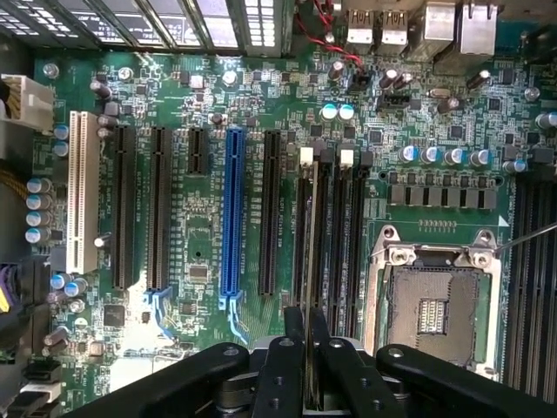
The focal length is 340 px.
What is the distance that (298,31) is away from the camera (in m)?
0.186

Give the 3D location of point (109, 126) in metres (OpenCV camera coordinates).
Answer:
(-0.092, -0.047, 0.185)

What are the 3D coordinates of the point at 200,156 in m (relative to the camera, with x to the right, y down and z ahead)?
(-0.041, -0.030, 0.183)

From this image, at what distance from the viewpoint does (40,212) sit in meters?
0.186

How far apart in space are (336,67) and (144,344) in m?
0.187

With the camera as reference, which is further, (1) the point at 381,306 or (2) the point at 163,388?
(1) the point at 381,306

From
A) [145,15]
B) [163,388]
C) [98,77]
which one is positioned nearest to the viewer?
[163,388]

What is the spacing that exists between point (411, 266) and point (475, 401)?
11.8 cm

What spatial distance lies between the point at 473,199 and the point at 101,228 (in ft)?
0.684

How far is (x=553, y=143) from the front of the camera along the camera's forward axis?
193 mm

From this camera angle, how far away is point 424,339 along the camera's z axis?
0.195m

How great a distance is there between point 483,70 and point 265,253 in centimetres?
16.1

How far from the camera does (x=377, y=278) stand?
194 mm

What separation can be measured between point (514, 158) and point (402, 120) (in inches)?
2.65

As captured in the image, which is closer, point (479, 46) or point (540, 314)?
point (479, 46)

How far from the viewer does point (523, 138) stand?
193mm

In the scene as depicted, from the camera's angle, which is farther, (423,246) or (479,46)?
(423,246)

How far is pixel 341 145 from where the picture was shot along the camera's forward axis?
0.189 m

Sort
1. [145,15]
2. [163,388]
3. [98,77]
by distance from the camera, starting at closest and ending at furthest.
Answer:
[163,388], [145,15], [98,77]

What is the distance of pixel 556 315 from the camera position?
0.195m

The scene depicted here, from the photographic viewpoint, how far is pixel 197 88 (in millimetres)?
191

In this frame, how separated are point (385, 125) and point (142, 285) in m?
0.165

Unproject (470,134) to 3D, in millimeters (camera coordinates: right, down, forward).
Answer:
(109, -45, 193)
